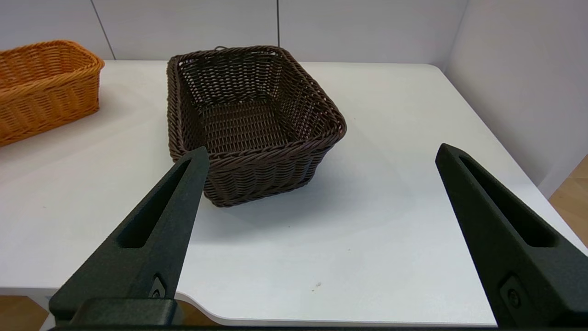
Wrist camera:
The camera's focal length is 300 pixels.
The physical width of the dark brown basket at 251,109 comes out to 20.6 cm.
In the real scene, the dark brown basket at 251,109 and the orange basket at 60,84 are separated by 30.1 cm, point to point.
